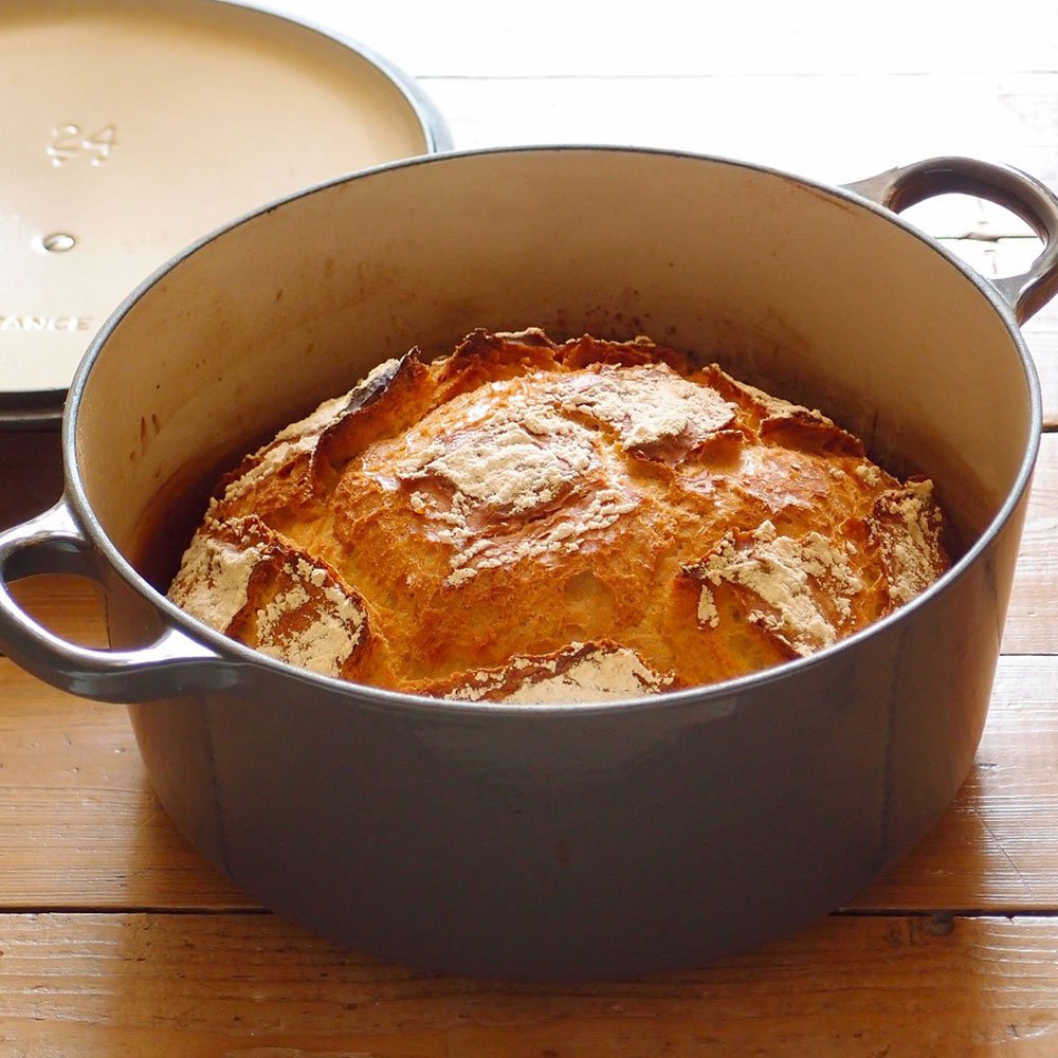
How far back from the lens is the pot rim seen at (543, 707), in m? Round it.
Estimated at 0.51 m.
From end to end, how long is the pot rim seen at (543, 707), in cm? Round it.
Approximately 24 cm.
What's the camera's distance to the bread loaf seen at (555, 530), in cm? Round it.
62 cm from the camera.
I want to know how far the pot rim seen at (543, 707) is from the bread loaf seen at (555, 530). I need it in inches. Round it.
My estimate is 5 in.
